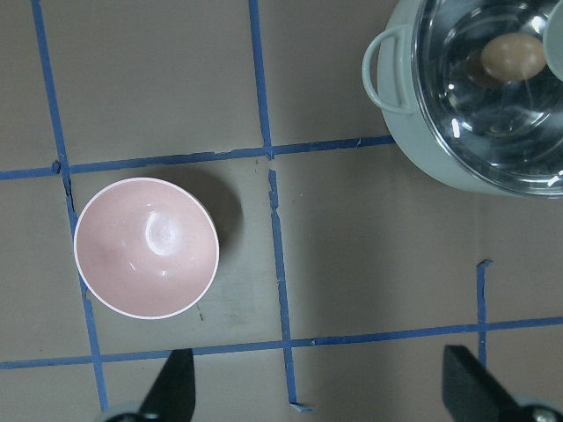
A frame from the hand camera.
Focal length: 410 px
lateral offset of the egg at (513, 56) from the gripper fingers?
I need to move sideways to line up with the egg at (513, 56), and the move is 7.7 inches right.
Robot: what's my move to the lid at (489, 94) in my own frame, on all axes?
To land the fingertips on the lid at (489, 94), translate the gripper 7.6 inches right, 5.9 inches up and 10.3 inches forward.
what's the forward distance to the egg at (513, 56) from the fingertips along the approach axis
In the pointing direction, the distance still to close between the jaws and the egg at (513, 56) is 8.8 inches.
